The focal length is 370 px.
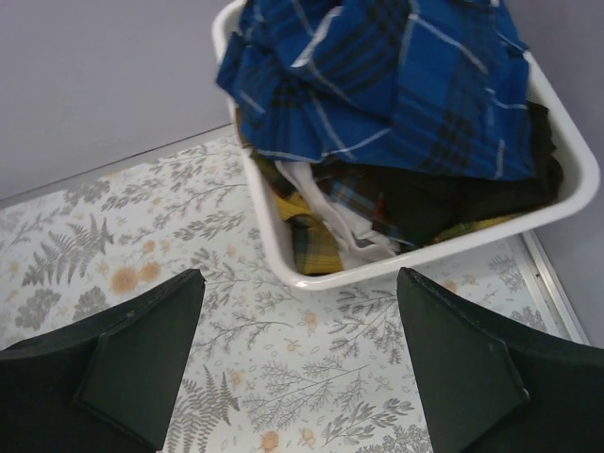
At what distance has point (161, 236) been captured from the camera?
0.53m

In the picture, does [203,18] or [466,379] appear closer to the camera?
[466,379]

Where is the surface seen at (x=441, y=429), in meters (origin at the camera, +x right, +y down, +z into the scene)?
(0.039, 0.056, 0.104)

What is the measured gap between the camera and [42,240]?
567 millimetres

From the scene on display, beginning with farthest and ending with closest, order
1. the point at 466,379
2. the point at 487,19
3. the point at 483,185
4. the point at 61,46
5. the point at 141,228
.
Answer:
the point at 141,228
the point at 61,46
the point at 483,185
the point at 487,19
the point at 466,379

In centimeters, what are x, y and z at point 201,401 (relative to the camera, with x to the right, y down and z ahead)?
(-12.3, 20.9, 45.1)

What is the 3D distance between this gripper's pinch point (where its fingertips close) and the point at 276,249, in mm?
167

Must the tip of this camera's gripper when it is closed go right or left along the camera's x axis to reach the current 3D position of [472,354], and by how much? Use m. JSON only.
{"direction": "right", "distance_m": 0.040}

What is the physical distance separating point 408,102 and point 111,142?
1.676 ft

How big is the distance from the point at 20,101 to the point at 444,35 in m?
0.51

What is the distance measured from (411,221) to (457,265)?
0.19m

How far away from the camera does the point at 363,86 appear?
8.70 inches

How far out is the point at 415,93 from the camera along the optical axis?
0.679 ft

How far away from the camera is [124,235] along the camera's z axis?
21.40 inches

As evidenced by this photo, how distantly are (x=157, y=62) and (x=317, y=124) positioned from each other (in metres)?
0.32

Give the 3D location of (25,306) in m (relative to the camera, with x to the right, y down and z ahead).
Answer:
(-0.403, 0.110, 0.535)

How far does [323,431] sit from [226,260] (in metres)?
0.24

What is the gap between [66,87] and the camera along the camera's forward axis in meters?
0.47

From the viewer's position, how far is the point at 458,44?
220mm

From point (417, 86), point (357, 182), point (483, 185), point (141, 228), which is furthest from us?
point (141, 228)

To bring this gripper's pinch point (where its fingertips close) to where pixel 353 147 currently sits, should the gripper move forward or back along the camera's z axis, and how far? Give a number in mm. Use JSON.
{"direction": "forward", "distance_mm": 93}

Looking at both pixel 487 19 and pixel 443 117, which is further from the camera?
pixel 487 19

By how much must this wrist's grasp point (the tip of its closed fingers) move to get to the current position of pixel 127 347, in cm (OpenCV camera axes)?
(-4.0, 0.9, -6.2)

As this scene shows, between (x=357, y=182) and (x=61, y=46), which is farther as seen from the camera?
(x=61, y=46)

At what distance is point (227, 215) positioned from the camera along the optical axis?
1.718 feet

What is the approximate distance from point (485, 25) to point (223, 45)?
0.27 meters

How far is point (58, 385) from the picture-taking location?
6.3cm
